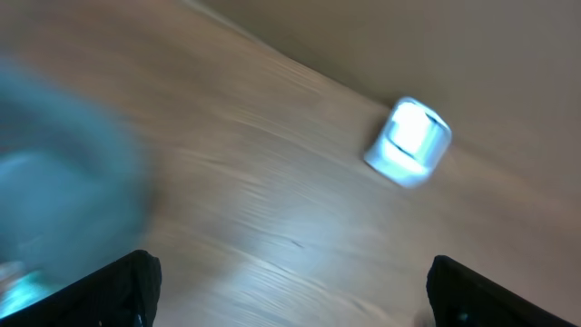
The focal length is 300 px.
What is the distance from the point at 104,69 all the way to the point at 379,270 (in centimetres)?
60.0

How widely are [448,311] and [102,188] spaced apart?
18.80 inches

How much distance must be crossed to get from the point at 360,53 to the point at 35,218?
0.569 meters

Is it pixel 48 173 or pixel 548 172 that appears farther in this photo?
pixel 548 172

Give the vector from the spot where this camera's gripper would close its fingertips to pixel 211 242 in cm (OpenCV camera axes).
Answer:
(-12.9, 9.3, 38.0)

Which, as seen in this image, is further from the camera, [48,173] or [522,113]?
[522,113]

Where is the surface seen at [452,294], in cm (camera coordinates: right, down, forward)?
(4.5, 3.7, 8.2)

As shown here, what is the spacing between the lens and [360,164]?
573 millimetres

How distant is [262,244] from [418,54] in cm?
40.8

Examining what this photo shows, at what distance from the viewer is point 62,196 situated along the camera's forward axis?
418mm

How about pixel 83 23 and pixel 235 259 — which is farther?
pixel 83 23

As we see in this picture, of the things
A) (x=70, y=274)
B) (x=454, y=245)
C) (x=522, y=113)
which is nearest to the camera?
(x=70, y=274)

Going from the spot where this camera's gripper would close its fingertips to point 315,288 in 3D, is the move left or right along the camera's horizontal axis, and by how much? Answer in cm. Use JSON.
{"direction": "right", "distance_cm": 4.1}

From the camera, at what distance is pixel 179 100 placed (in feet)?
1.731

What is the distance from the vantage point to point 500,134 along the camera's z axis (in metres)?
0.567

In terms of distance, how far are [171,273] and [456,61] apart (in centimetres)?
55.9

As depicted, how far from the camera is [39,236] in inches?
15.75

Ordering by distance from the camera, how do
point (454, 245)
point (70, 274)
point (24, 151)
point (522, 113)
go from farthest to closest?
point (454, 245), point (522, 113), point (24, 151), point (70, 274)

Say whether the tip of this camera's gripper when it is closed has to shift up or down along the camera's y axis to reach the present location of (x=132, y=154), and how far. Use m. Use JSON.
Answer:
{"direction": "up", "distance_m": 0.049}

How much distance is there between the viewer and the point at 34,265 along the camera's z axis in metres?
0.391

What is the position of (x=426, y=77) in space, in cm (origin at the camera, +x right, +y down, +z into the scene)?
(23.9, -15.3, 52.0)

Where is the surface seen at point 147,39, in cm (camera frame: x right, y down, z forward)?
(-26.9, -23.3, 54.6)

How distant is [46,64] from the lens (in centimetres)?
49.3

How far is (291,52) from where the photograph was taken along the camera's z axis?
60.2cm

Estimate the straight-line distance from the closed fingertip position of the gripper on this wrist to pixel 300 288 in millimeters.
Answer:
427

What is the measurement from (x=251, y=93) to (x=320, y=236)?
295 mm

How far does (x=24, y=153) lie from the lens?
0.421 metres
